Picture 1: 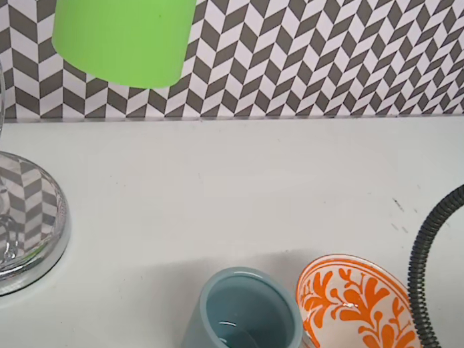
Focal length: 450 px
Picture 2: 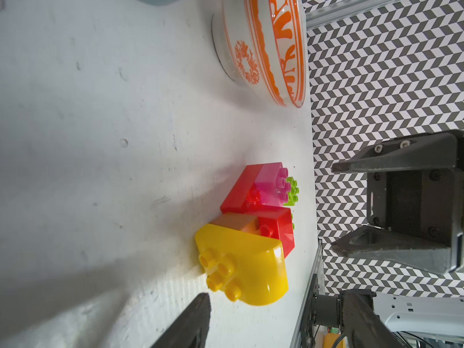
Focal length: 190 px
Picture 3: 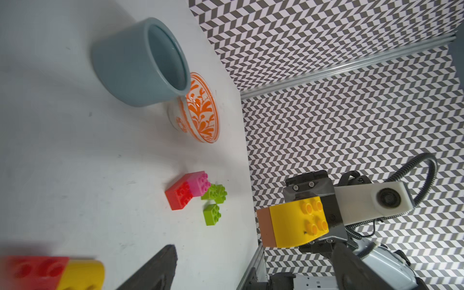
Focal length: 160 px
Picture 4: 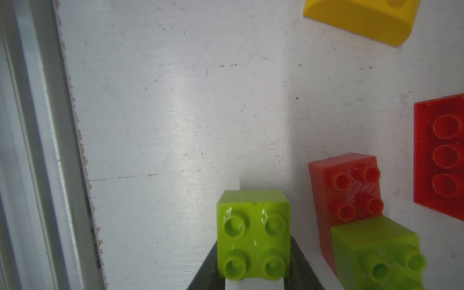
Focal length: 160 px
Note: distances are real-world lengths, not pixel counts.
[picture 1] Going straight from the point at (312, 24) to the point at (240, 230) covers 272 mm.
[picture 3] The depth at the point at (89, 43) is 181 mm.
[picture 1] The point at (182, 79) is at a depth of 556 mm.
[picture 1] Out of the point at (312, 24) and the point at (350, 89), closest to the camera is the point at (312, 24).
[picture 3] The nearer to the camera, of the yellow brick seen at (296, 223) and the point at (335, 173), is the yellow brick seen at (296, 223).
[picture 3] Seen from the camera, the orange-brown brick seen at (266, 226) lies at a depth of 146 mm.
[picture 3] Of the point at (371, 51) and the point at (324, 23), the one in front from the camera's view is the point at (324, 23).
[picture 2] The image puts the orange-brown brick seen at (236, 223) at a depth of 136 mm.
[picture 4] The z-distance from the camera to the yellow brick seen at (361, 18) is 89 mm.
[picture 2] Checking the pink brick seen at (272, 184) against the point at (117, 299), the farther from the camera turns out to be the pink brick seen at (272, 184).
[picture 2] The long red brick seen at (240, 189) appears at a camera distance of 174 mm.
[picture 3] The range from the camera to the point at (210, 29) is 517 mm.
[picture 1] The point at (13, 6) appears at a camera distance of 424 mm.
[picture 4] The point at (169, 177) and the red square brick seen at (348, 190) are 107 mm apart.
